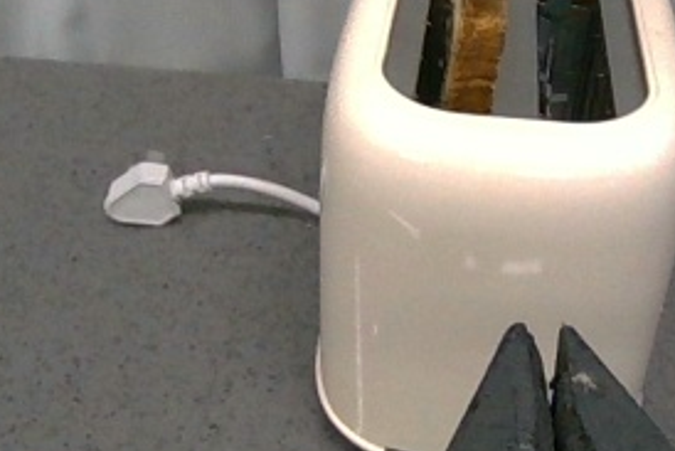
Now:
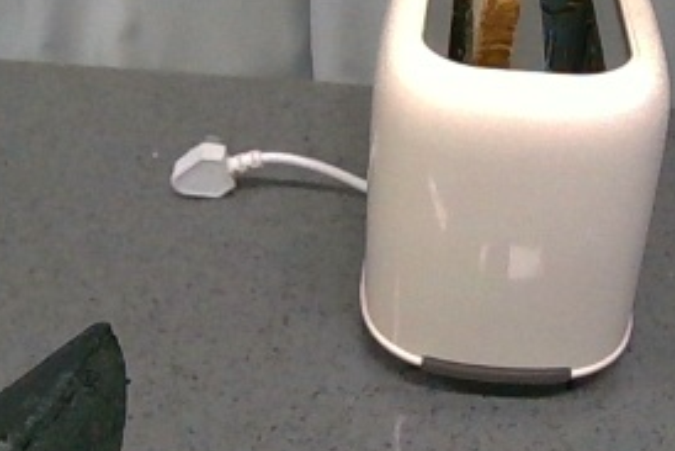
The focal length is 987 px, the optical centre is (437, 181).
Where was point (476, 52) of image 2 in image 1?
[450, 89]
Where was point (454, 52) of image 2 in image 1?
[425, 82]
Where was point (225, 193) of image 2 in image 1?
[168, 220]
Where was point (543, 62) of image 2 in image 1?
[536, 93]
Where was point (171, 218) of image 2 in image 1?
[103, 251]
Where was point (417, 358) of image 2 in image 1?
[379, 449]
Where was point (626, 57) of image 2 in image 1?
[641, 95]
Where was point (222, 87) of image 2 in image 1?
[178, 85]
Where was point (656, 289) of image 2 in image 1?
[671, 346]
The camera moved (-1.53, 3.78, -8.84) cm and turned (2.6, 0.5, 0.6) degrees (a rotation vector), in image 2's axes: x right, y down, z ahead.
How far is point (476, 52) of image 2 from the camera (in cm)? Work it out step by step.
Same point in image 1: (450, 89)
Lens distortion: small
Corrected for the turn = (450, 89) rotated by (-2.6, -0.5, -0.6) degrees = (441, 134)
Parallax in y = 134 - 52 = 82 px
Pixels from centre = 134 - 181 = -47 px
Depth = (focal length × move down - pixels from centre × move ahead) / parallax = (987 × 3.78 - (-47) × (-8.84)) / 82 = (3730.86 - 415.48) / 82 = 3315.38 / 82 = 40.4 cm
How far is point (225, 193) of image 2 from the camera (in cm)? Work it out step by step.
Same point in image 1: (168, 220)
Lens distortion: small
Corrected for the turn = (168, 220) rotated by (-2.6, -0.5, -0.6) degrees = (159, 268)
Parallax in y = 268 - 193 = 75 px
Pixels from centre = 268 - 181 = 87 px
Depth = (focal length × move down - pixels from centre × move ahead) / parallax = (987 × 3.78 - 87 × (-8.84)) / 75 = (3730.86 - (-769.08)) / 75 = 4499.94 / 75 = 60.0 cm
